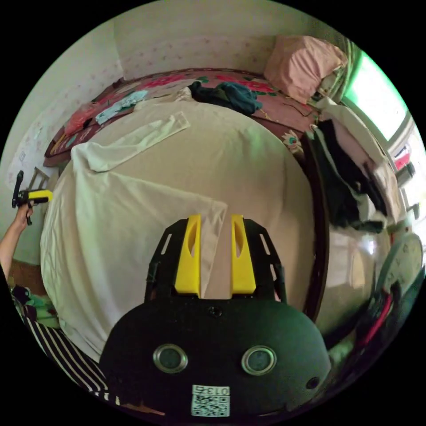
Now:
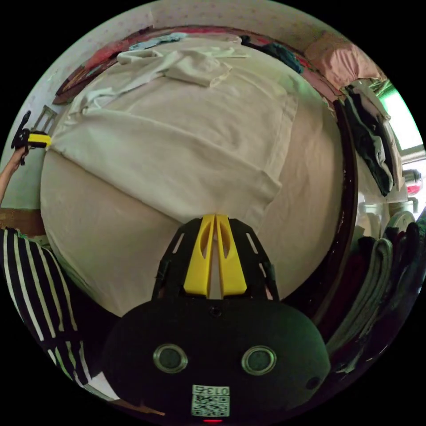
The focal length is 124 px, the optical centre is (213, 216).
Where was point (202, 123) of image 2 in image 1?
[137, 272]
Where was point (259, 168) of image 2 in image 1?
hidden
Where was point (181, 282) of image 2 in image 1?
on the gripper
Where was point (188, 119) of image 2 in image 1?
[127, 268]
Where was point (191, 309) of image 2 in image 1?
on the gripper
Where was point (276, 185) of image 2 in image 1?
hidden
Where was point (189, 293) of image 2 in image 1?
on the gripper
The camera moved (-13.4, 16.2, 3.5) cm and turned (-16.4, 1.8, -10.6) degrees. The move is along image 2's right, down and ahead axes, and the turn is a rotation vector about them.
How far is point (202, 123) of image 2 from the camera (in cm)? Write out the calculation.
Same point in image 1: (137, 272)
Lens distortion: too large to triangulate
Estimated depth ≈ 16.2 cm
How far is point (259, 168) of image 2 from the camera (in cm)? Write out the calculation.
Same point in image 1: hidden, so can't triangulate
Estimated depth ≈ 16.9 cm
